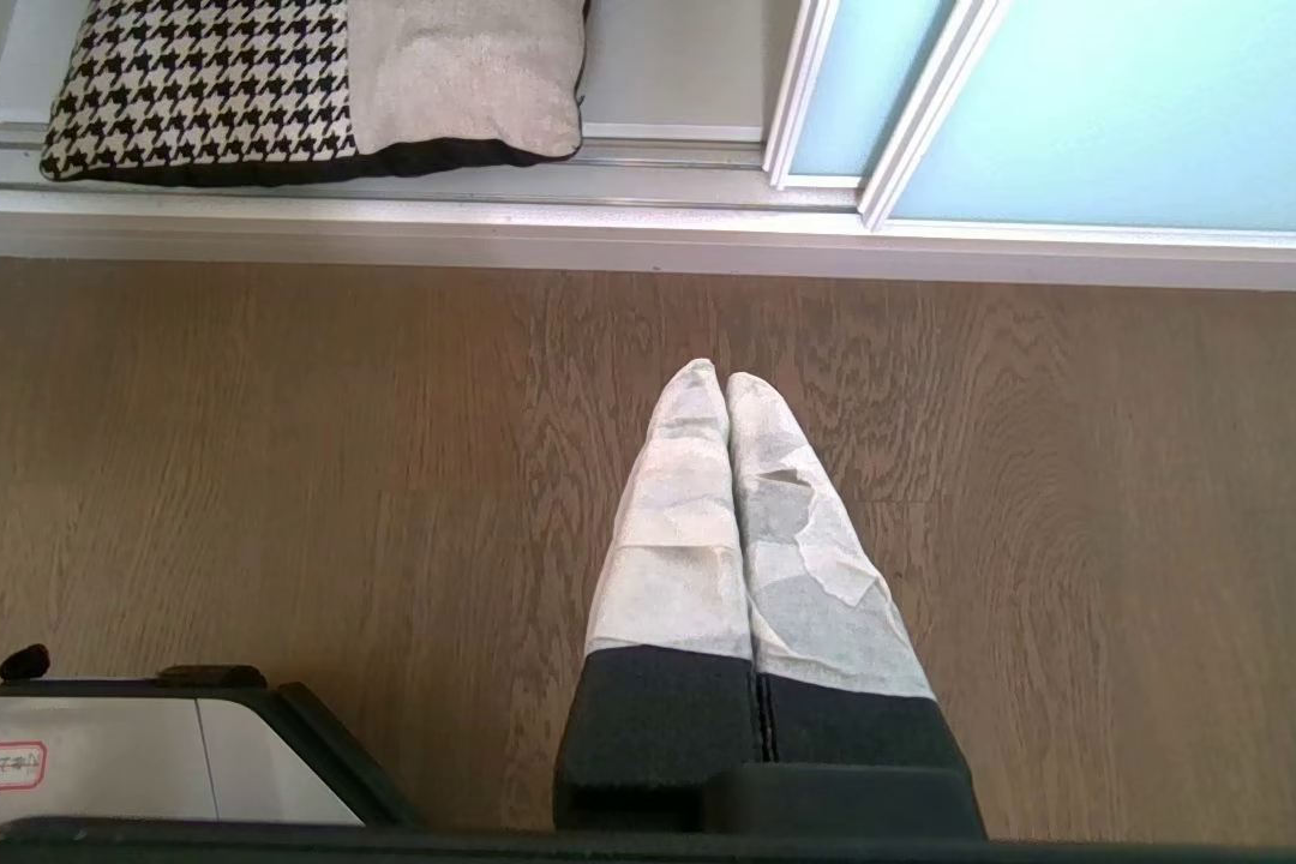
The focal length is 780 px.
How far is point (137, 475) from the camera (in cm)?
69.4
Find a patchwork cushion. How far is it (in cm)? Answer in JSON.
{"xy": [309, 84], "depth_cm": 57.9}
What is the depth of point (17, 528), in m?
0.681
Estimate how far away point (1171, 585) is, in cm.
67.8
